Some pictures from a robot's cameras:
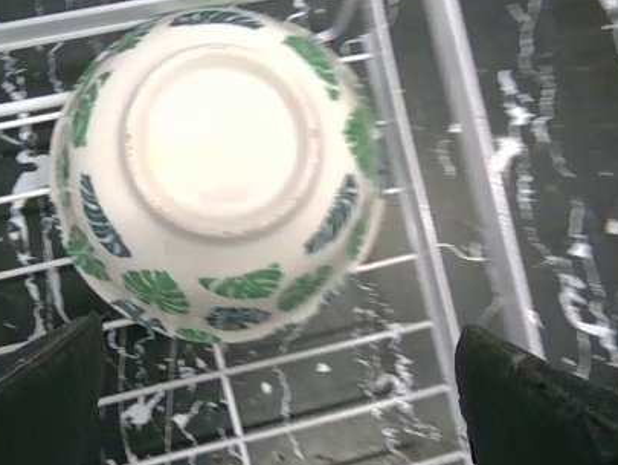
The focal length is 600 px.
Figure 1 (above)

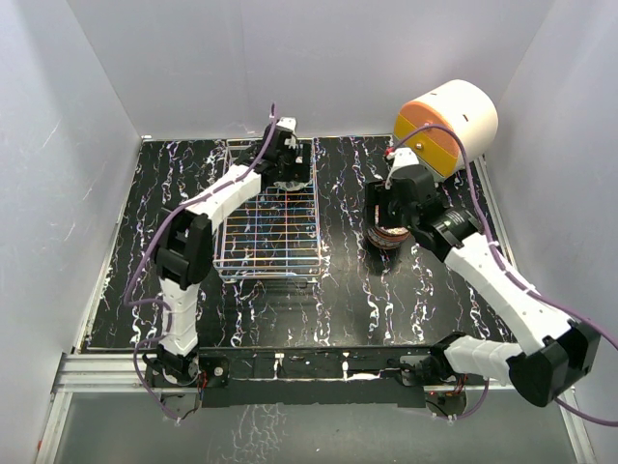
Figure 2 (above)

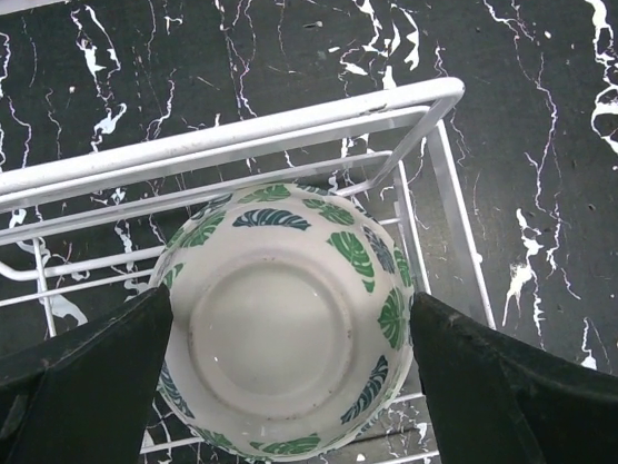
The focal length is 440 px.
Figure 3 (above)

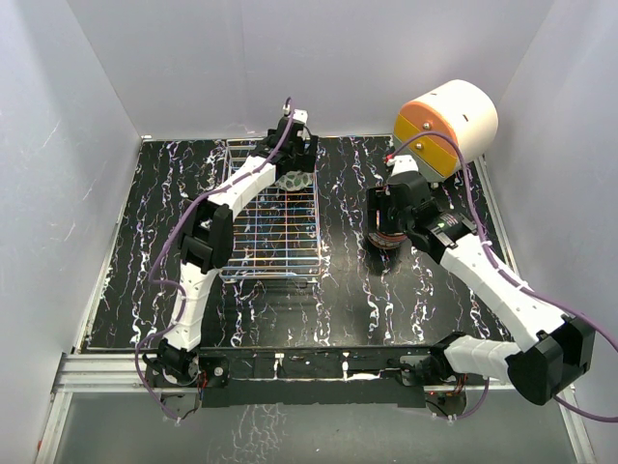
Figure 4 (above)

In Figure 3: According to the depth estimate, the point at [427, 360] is 128mm from the camera.
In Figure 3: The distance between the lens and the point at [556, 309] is 240mm.
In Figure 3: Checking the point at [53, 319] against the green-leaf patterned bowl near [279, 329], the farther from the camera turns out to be the point at [53, 319].
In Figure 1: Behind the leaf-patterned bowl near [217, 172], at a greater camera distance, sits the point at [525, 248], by 117mm.
